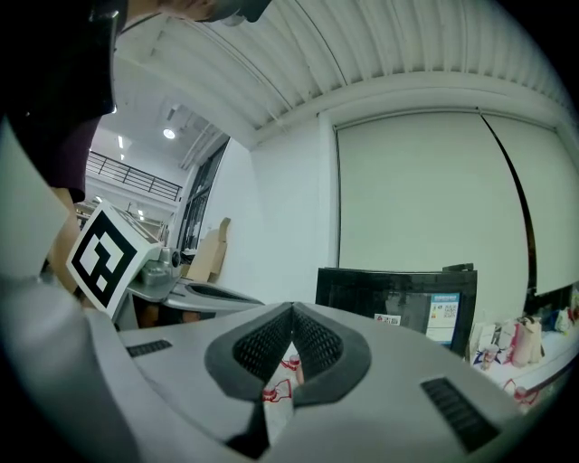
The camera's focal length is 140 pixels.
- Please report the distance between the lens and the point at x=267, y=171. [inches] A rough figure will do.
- 59 inches
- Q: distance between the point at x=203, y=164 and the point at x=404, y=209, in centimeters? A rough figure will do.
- 716 centimeters
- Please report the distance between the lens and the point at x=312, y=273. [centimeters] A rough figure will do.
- 90 centimeters
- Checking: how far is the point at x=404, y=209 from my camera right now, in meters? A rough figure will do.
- 0.81 meters
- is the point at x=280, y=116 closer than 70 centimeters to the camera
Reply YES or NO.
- NO
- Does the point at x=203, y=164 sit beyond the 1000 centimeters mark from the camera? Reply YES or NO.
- NO
